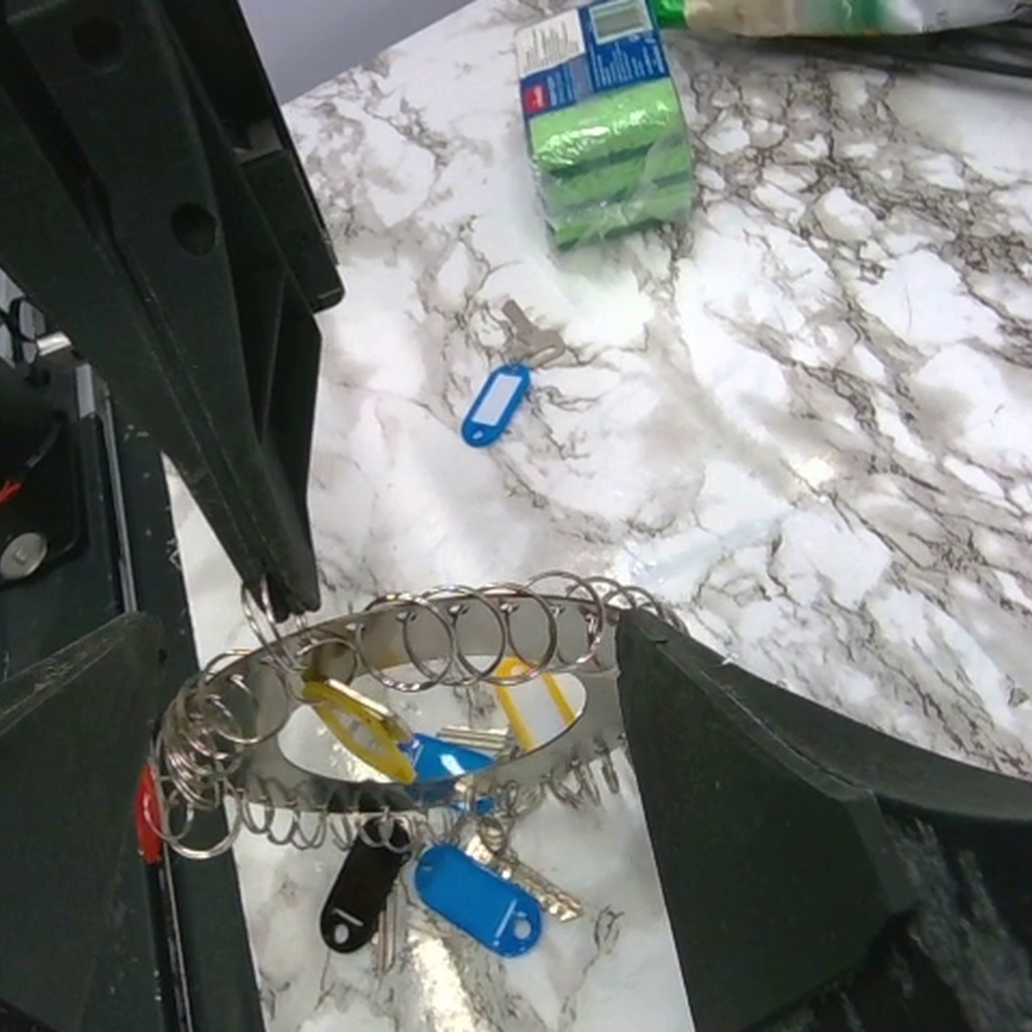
The 3D distance between the blue key at 459,891 and the silver key at 491,850 comes to two centimetres.
To grasp the blue key at 459,891, the gripper must open about two centimetres.
Relative to the camera, the silver key at 491,850 sits at a depth of thirty centimetres.
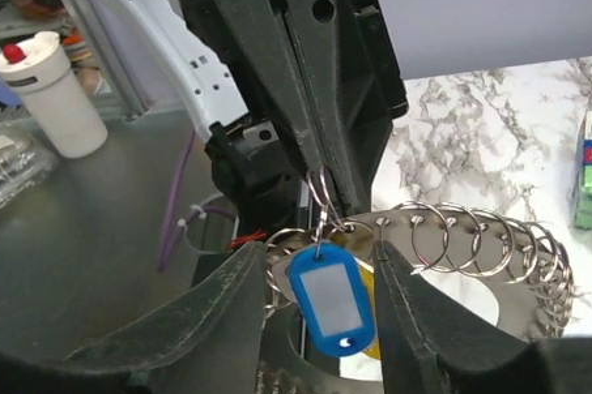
To grasp the blue tag at 326,278, the gripper must open about two centimetres.
Relative to the camera, the blue tag at 326,278 sits at a depth of sixteen centimetres.
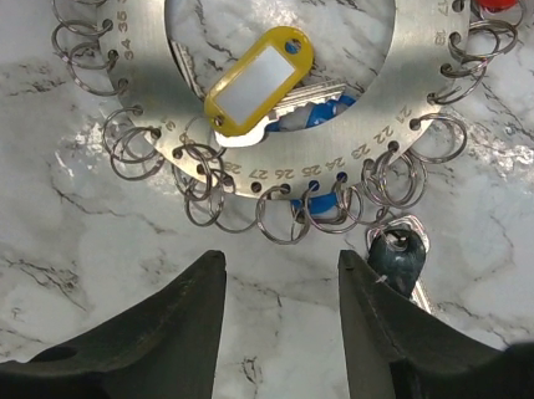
To grasp the yellow tag, the gripper must open about two centimetres.
Relative to the camera, the yellow tag sits at a depth of eighteen centimetres.
